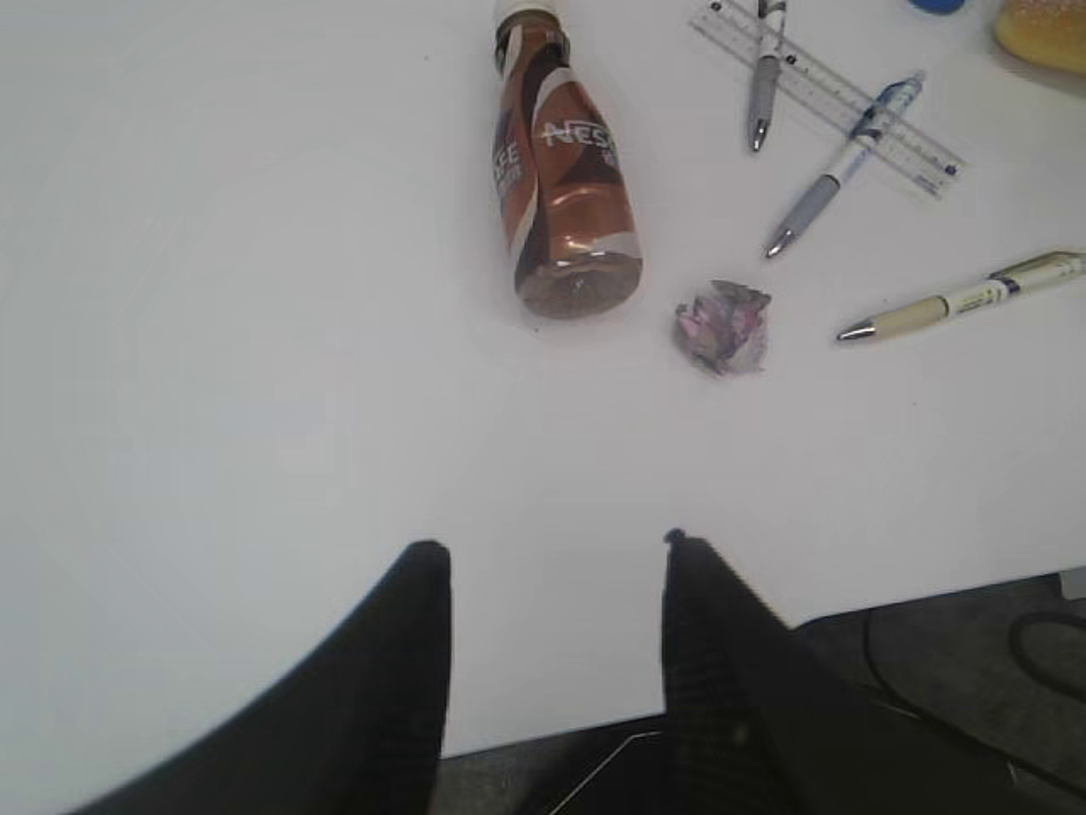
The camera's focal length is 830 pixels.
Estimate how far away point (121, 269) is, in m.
0.383
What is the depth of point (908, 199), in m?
0.430
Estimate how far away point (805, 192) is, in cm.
42.5
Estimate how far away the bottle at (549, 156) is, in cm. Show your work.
Real size ≈ 5.3 cm
Edge pixels: (494, 167), (612, 144)
Size in pixels = sqrt((612 - 494)^2 + (167 - 144)^2) = 120 px
Distance = focal length * real size / size in pixels = 830 * 5.3 / 120 = 36.7 cm
